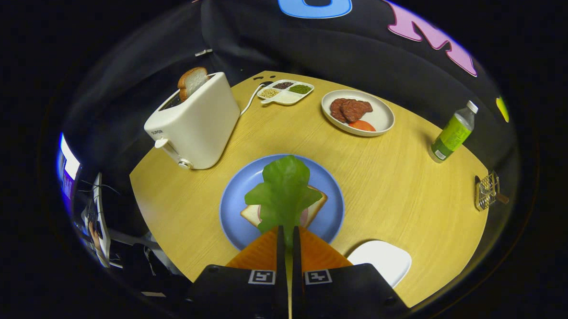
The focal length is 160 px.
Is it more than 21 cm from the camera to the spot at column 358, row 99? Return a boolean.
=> true
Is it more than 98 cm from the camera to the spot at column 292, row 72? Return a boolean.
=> false
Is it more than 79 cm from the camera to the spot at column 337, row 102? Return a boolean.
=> false
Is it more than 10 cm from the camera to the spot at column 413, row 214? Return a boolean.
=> true
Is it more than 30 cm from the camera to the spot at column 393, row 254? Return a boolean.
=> false
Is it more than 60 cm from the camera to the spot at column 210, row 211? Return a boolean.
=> false
